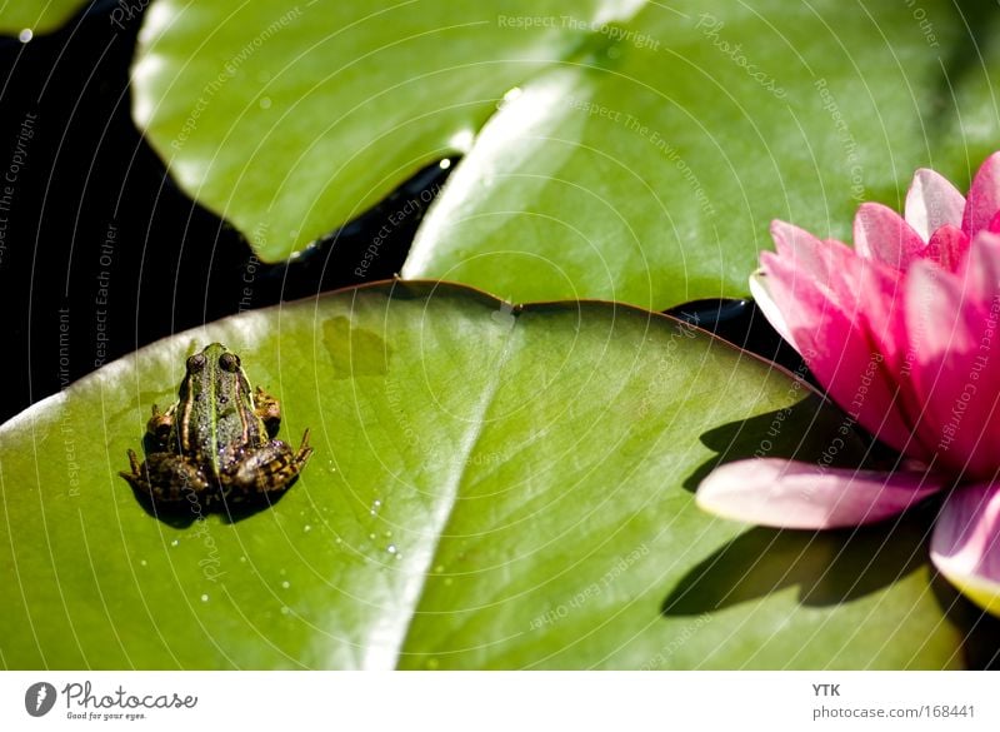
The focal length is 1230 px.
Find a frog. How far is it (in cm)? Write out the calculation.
Pixel: (215, 438)
Edges: (128, 481), (280, 406)
Size in the image = √((280 − 128)² + (481 − 406)²) = 169 px
Physical size ≈ 4.8 cm
Depth = focal length × physical size ÷ size in the image = 1230 × 4.8 ÷ 169 = 34.9 cm
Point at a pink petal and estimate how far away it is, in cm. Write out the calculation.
Pixel: (809, 493)
Edges: (699, 493), (939, 488)
Size in the image = √((939 − 699)² + (493 − 488)²) = 240 px
Physical size ≈ 5.9 cm
Depth = focal length × physical size ÷ size in the image = 1230 × 5.9 ÷ 240 = 30.2 cm
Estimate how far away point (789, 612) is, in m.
0.316
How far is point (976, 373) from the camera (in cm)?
29.2
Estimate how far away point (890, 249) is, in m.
0.314
